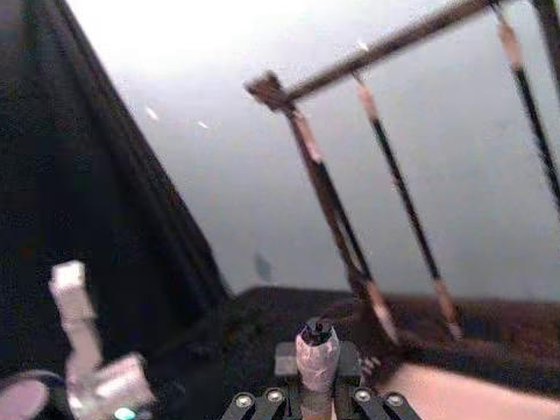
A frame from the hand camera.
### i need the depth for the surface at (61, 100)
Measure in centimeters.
Its depth is about 104.0 cm.

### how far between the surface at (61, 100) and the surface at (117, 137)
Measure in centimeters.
It comes to 14.1 cm.

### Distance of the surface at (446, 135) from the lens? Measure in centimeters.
Estimated at 52.9 cm.

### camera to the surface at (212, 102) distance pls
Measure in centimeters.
Approximately 84.3 cm.

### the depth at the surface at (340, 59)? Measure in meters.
Maybe 0.589 m.

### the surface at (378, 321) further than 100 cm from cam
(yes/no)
no

